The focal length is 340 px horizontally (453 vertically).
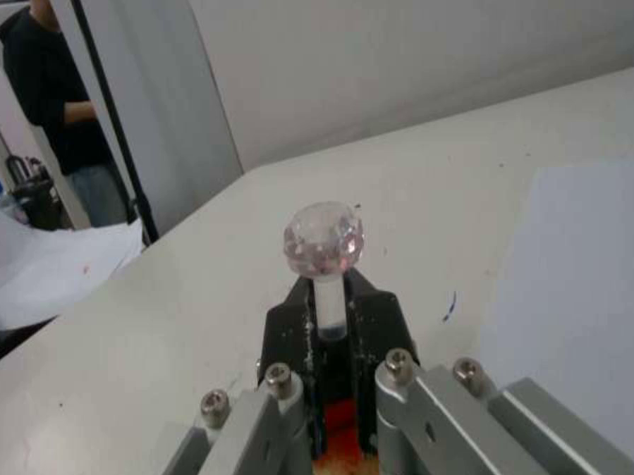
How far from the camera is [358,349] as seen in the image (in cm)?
9.3

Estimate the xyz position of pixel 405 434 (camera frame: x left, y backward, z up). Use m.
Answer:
(-0.021, -0.080, -0.035)

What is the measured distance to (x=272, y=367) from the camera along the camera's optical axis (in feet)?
0.294

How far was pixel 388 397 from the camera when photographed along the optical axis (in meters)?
0.081

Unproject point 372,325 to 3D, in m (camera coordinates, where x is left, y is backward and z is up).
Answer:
(-0.016, -0.100, -0.019)

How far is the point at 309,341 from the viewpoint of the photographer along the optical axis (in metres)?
0.099

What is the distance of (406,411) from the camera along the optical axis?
0.259ft

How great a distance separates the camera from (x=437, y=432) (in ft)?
0.227

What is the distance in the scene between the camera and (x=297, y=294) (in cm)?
11.9

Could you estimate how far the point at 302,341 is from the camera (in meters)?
0.099

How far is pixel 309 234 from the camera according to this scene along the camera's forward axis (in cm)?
12.2

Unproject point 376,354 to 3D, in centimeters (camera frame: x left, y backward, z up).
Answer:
(-1.6, -9.1, -2.3)
